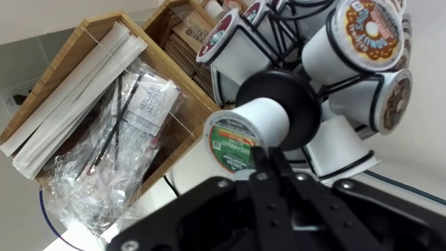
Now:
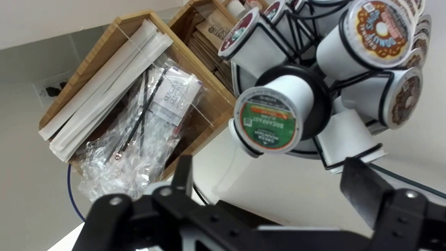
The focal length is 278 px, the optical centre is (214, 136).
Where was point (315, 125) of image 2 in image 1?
[304, 134]
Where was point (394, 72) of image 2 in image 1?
[384, 74]
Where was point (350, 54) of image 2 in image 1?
[340, 57]
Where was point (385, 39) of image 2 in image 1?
[376, 40]
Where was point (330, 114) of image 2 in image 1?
[319, 121]
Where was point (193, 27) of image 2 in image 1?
[169, 29]
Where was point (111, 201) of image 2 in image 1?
on the gripper
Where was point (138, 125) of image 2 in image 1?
[112, 136]
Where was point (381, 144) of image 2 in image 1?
[372, 151]
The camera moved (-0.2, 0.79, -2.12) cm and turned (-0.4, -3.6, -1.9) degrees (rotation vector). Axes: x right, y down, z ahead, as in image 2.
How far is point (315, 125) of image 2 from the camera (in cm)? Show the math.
Same point in image 1: (304, 134)
Lens distortion: small
Without the rotation = (304, 134) rotated by (0.4, 3.6, 1.9) degrees = (324, 135)
Shift in y = 135 - 125 = 10 px
Pixels from centre = 135 - 136 = -1 px
Depth = (focal length * move down - pixels from centre * move ahead) / shift = (278 * 0.79 - (-1) * (-2.12)) / 10 = (219.62 - 2.12) / 10 = 217.5 / 10 = 21.8 cm
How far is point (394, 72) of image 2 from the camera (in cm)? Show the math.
Same point in image 1: (384, 74)
Lens distortion: small
Without the rotation = (384, 74) rotated by (0.4, 3.6, 1.9) degrees = (411, 76)
Shift in x = 411 - 394 = 17 px
Pixels from centre = 411 - 214 = 197 px
Depth = (focal length * move right - pixels from centre * move ahead) / shift = (278 * (-0.2) - 197 * (-2.12)) / 17 = (-55.6 - (-417.64)) / 17 = 362.04 / 17 = 21.3 cm
